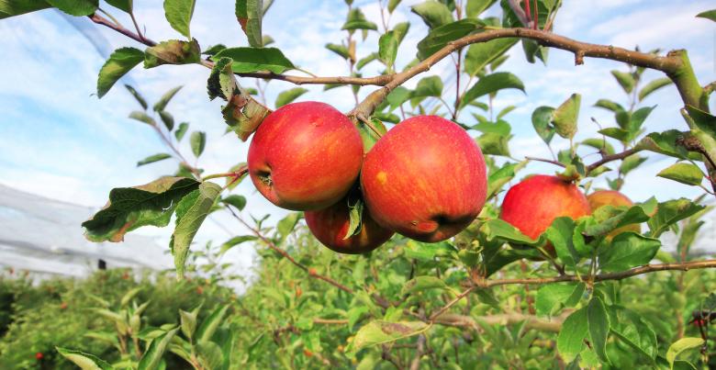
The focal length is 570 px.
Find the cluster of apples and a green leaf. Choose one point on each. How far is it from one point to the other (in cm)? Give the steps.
Cluster of apples: at (384, 175), depth ~ 34.3 cm
Green leaf: at (138, 207), depth ~ 36.1 cm
Gap across the image ~ 15.6 cm
Depth gap = 36.1 - 34.3 = 1.8 cm
Total distance = sqrt(gap across the image**2 + depth gap**2) = sqrt(15.6**2 + 1.8**2) = 15.7 cm
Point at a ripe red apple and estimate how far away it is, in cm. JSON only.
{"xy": [425, 179], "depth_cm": 34.8}
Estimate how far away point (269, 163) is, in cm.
35.5
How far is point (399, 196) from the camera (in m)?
0.34
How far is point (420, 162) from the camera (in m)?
0.35
